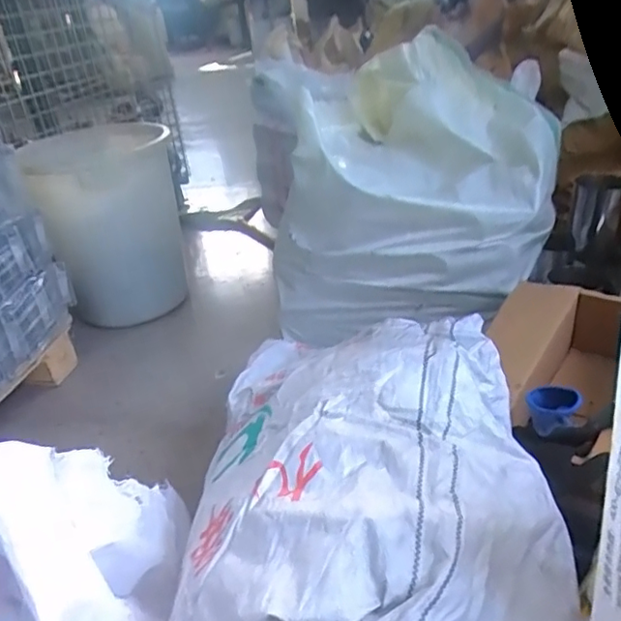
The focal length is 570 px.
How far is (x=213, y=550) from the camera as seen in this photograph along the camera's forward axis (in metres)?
0.59

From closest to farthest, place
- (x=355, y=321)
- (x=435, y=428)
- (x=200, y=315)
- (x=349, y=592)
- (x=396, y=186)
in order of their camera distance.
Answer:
(x=349, y=592), (x=435, y=428), (x=396, y=186), (x=355, y=321), (x=200, y=315)

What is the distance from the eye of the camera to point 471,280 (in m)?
1.06

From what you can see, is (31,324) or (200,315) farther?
(200,315)

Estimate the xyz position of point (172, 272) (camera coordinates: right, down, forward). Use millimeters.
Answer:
(-374, -104, 1535)

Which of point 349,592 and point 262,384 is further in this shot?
point 262,384

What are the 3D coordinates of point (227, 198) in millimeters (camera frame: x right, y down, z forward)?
(-363, -490, 2485)

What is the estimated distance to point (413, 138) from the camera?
3.682 feet

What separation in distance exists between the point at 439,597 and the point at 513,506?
5.76 inches

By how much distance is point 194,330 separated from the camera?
1.63 meters

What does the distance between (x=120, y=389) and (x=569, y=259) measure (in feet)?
4.28

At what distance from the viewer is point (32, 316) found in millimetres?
1212

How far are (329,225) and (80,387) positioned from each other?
1.02 metres

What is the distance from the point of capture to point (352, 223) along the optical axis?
1049 millimetres

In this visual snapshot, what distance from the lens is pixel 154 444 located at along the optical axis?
114.1 cm

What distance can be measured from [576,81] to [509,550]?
1.37m

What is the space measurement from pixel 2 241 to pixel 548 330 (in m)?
1.04

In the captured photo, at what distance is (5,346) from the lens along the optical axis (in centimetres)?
114.8

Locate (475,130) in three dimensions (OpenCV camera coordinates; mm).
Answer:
(311, -340, 1067)

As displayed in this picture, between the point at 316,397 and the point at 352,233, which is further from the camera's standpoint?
the point at 352,233

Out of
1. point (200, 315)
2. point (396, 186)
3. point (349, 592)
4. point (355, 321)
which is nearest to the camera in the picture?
point (349, 592)

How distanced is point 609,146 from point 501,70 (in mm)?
356

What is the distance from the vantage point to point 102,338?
61.66 inches
